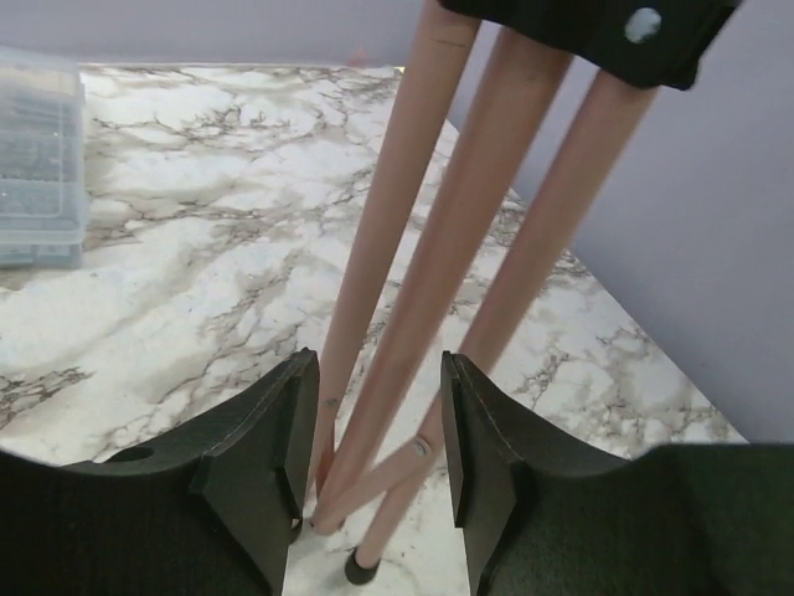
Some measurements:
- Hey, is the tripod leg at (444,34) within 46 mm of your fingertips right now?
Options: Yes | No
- No
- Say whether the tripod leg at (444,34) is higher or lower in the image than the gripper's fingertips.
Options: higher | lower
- higher
